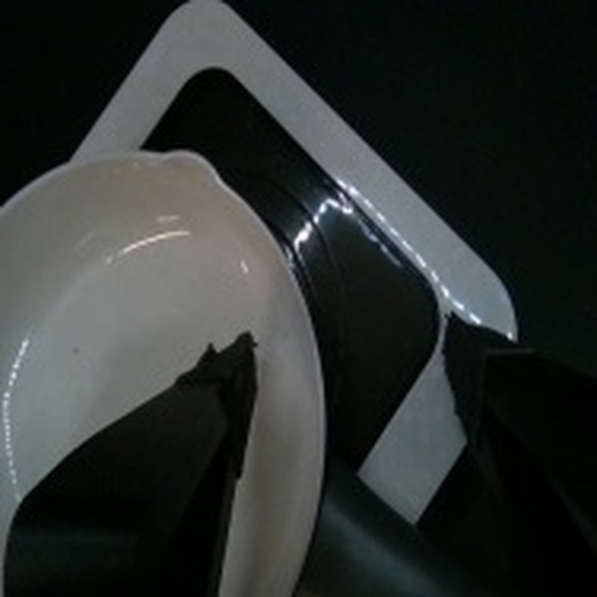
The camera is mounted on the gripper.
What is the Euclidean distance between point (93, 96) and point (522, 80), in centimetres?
Close to 17.8 cm.
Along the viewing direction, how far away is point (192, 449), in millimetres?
Estimated at 92 mm.
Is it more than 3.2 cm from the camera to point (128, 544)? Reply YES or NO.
YES.
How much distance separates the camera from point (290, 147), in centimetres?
Looks like 17.3 cm.
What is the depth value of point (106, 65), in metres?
Depth: 0.224 m.
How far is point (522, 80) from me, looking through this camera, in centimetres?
17.8 cm or so.
